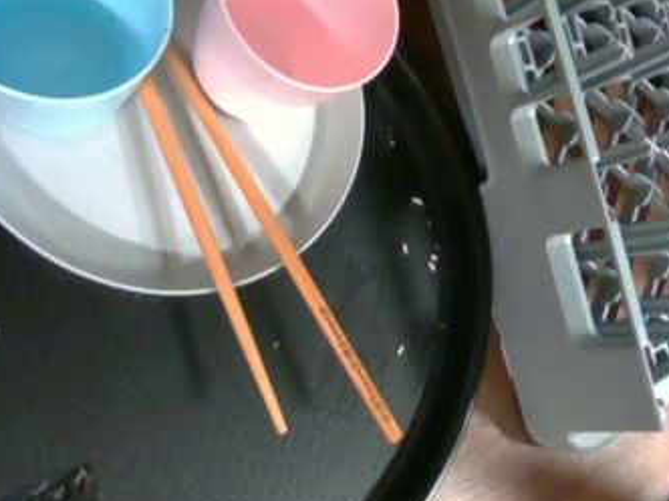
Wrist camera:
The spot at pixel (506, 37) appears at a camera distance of 33 centimetres.
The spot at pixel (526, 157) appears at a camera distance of 34 centimetres.
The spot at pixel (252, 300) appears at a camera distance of 33 centimetres.
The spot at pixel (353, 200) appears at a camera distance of 36 centimetres.
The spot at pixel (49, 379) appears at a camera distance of 30 centimetres.
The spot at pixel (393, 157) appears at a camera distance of 37 centimetres.
